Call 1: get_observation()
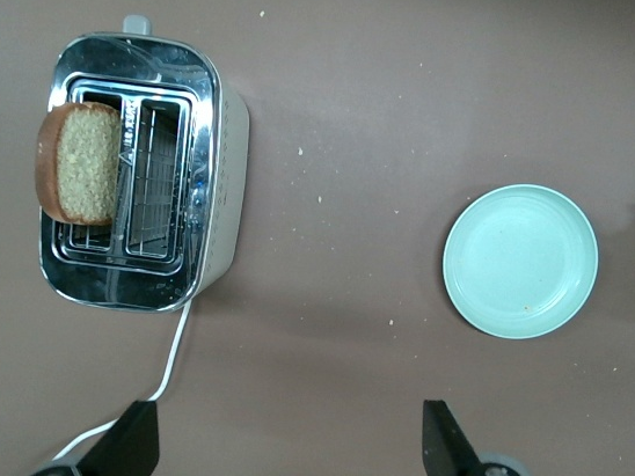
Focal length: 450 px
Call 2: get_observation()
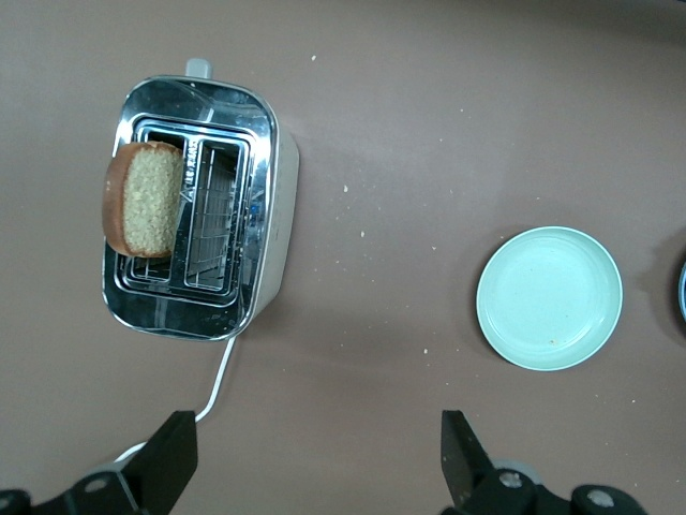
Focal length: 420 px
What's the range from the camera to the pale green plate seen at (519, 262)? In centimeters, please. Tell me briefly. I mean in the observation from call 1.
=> The distance between the lens and the pale green plate seen at (519, 262) is 58.2 cm.
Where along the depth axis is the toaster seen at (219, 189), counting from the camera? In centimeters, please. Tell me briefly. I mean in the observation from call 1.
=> The z-distance from the camera to the toaster seen at (219, 189) is 43.0 cm.
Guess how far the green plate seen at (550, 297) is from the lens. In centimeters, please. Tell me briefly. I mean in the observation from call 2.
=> The green plate seen at (550, 297) appears at a camera distance of 57.5 cm.
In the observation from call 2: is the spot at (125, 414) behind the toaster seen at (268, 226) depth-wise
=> yep
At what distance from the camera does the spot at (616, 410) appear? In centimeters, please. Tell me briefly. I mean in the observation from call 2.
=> The distance from the camera to the spot at (616, 410) is 59.8 cm.
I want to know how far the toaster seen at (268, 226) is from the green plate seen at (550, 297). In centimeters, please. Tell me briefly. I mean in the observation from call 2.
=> The toaster seen at (268, 226) and the green plate seen at (550, 297) are 40.8 cm apart.
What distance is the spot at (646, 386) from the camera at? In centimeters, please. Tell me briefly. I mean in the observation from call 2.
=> The estimated depth of the spot at (646, 386) from the camera is 59.4 cm.
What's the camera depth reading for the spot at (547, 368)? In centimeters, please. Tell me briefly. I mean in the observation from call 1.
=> In camera coordinates, the spot at (547, 368) has a depth of 60.2 cm.
